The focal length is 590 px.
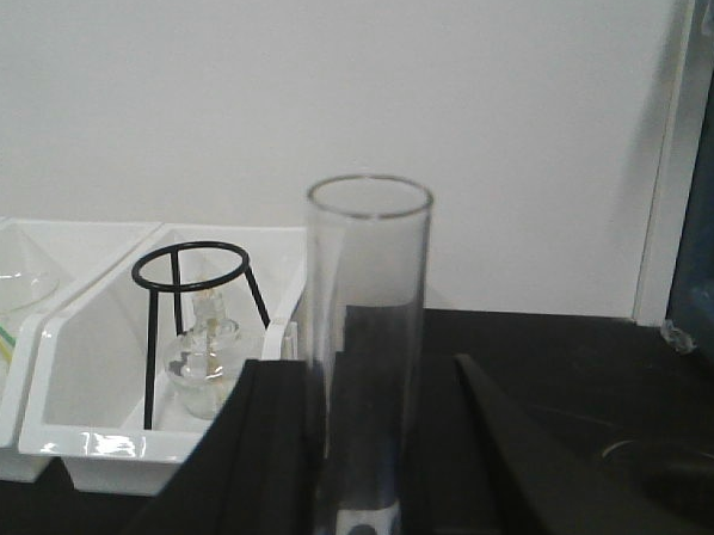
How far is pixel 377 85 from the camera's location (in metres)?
0.530

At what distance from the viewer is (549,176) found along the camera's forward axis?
54.4 cm

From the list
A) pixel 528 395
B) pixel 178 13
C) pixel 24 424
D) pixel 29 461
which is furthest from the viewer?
pixel 178 13

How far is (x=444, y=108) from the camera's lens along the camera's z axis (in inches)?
20.90

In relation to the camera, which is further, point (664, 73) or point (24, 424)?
point (664, 73)

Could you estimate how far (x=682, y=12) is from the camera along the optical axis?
0.477 m

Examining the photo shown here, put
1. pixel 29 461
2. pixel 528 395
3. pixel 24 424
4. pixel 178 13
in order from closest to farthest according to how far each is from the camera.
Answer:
pixel 24 424 < pixel 29 461 < pixel 528 395 < pixel 178 13

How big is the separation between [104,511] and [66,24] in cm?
42.6

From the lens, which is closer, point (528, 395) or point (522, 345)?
point (528, 395)

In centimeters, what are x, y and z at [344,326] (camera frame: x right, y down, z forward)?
(-0.2, 1.0, 9.8)

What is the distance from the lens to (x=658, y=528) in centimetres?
6.6

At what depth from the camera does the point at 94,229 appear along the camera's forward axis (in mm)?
554

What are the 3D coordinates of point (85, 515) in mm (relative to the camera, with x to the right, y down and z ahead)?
(-171, 156, 381)

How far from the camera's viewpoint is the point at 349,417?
0.099 meters

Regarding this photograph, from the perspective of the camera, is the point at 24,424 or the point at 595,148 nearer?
the point at 24,424

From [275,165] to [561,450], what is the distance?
1.690 ft

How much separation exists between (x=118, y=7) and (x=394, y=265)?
54.1 cm

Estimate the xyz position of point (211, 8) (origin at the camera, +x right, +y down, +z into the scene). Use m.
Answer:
(-0.129, -0.230, 0.520)

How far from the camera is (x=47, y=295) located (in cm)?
58.7

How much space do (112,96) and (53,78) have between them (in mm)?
60

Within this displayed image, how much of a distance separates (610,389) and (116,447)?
1.221 ft

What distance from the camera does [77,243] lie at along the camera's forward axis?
22.03 inches

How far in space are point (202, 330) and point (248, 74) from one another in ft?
0.806
